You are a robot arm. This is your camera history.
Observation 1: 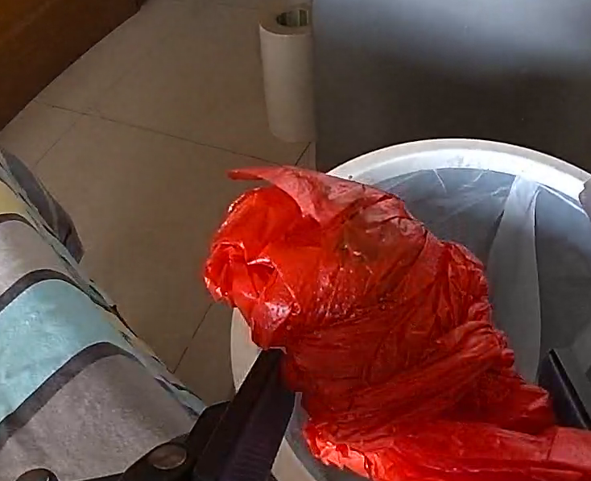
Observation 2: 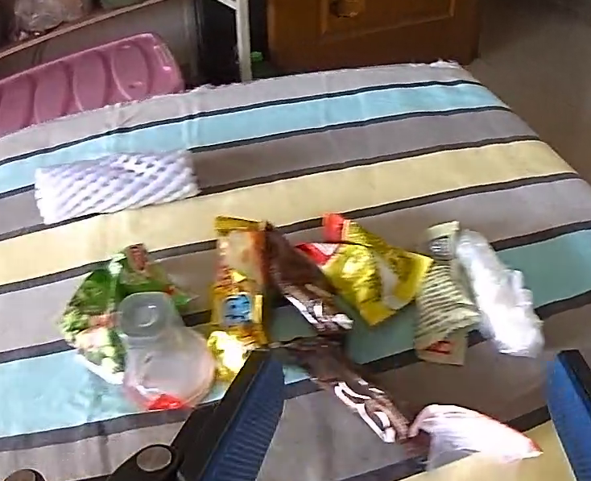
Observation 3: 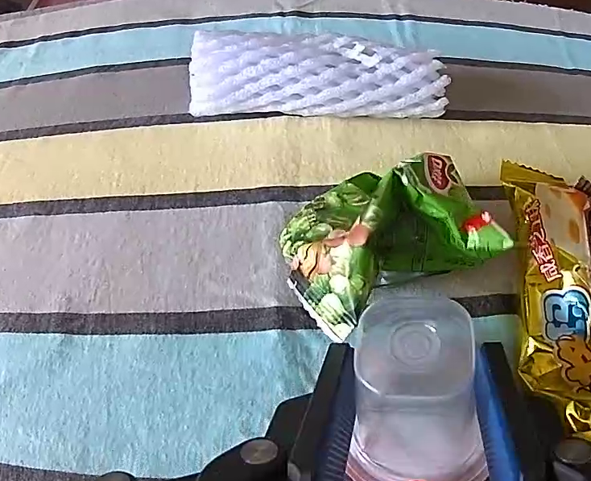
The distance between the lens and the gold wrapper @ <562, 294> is 130 mm.
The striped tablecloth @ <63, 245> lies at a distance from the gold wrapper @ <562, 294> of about 171 mm.
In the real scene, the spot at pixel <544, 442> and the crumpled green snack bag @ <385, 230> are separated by 73 mm, point to point.
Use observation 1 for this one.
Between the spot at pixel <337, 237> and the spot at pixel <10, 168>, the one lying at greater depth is the spot at pixel <10, 168>.
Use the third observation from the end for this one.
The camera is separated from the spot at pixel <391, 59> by 584 mm.
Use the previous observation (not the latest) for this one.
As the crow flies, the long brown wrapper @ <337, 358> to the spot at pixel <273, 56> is 1146 mm.
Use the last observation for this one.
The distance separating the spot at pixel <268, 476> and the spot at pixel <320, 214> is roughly 84 mm.
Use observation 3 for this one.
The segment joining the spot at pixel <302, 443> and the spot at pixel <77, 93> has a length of 221 mm.
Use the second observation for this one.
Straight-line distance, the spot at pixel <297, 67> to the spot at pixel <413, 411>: 1197 mm.
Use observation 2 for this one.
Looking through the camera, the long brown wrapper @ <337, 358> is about 203 mm away.
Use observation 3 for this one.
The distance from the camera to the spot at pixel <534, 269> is 136 mm.
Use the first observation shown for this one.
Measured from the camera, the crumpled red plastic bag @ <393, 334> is 98 mm away.
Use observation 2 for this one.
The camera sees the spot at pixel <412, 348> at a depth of 225 mm.
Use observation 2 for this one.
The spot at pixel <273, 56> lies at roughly 1221 mm from the camera.
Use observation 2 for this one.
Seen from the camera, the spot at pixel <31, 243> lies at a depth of 299 mm.
